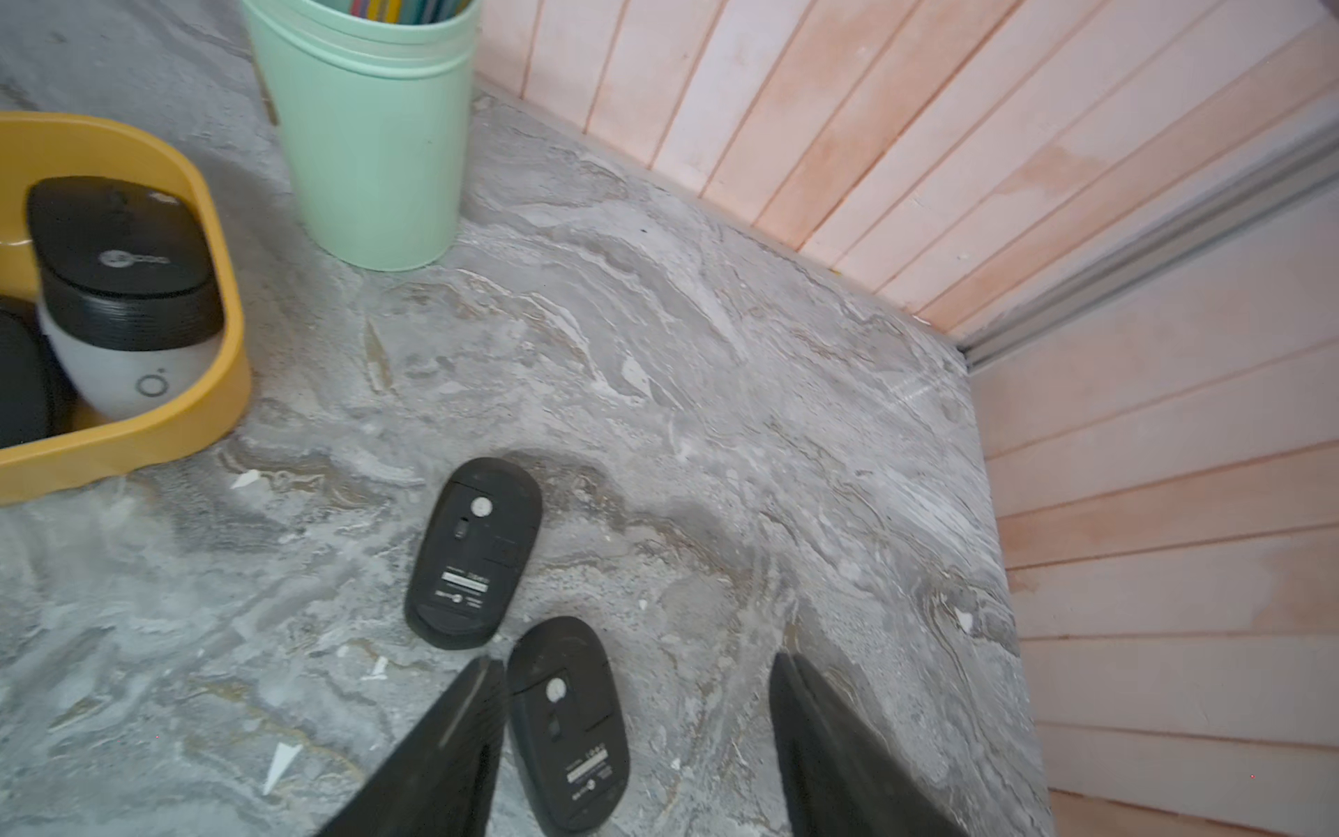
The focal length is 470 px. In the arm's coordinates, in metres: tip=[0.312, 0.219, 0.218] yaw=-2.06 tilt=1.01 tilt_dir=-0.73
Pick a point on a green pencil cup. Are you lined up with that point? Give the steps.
Green pencil cup: pixel (369, 85)
Spot straight below the gripper: (520, 683)
Gap right in the image ~ -0.120 m
Gap up in the image ~ 0.235 m
Image right, in the arm's axes = (cos(yaw), sin(yaw)) = (cos(-2.06), sin(-2.06)) = (-0.470, -0.883)
Image up, in the arm's axes = (-sin(yaw), cos(yaw)) = (0.883, -0.470)
Move = gap right * image right + gap up * image up = -0.120 * (-0.470, -0.883) + 0.235 * (0.883, -0.470) = (0.264, -0.004) m
Goal = tip + move = (0.312, 0.219) + (0.264, -0.004) = (0.576, 0.215) m
Distance to move = sqrt(0.264**2 + (-0.004)**2) = 0.264 m
Lined up (within 0.02 m)? 0.264 >= 0.02, so no
